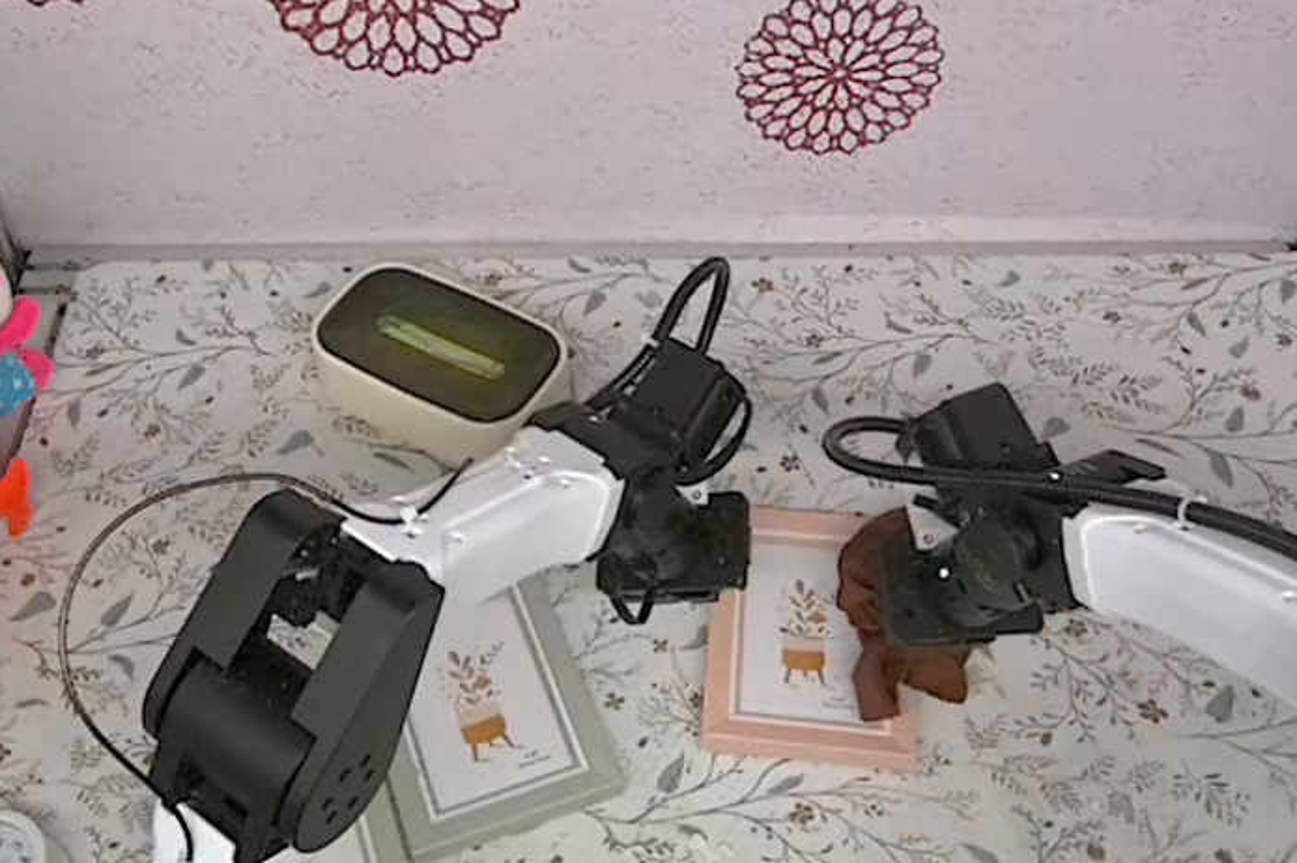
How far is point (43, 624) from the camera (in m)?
1.012
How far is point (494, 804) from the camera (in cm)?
90.6
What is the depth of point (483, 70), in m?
1.139
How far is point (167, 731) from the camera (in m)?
0.586
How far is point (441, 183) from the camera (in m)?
1.235
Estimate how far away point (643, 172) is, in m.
1.225
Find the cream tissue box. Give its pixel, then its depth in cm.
(406, 363), 107.9 cm
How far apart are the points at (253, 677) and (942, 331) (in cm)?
76.7
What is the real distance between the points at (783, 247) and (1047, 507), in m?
0.614
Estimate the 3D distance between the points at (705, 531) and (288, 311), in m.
0.477
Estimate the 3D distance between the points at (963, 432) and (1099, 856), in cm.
32.2
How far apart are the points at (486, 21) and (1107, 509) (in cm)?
65.2
